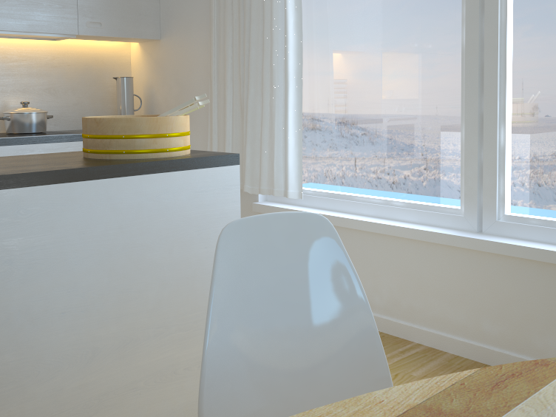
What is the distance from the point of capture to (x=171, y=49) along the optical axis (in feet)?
13.9

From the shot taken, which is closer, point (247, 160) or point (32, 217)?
point (32, 217)

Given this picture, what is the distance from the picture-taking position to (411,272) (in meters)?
3.10

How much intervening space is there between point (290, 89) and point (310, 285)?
2.15 metres

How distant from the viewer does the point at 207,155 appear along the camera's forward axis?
2234mm

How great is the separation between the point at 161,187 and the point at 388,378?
993 mm

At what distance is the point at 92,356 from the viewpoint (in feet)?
6.54

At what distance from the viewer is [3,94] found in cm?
403

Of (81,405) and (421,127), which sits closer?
(81,405)

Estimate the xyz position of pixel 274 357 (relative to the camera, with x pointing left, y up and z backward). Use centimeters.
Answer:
(1, -30, -136)

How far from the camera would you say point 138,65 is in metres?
4.56

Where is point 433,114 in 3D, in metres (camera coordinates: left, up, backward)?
(-0.72, 0.43, -3.00)

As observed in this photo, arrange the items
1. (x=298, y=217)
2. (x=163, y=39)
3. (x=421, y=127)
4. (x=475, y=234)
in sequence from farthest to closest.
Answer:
1. (x=163, y=39)
2. (x=421, y=127)
3. (x=475, y=234)
4. (x=298, y=217)

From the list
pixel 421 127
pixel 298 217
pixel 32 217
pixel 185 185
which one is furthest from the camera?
pixel 421 127

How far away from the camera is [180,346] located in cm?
222

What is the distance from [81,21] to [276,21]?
1.32m

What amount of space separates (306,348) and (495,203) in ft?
5.52

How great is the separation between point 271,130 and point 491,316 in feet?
4.72

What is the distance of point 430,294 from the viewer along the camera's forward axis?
304 centimetres

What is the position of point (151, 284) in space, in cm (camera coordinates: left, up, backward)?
(40, -24, -211)

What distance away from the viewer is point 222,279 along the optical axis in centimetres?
132

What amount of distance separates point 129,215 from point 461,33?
169 cm

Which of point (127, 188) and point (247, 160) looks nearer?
point (127, 188)
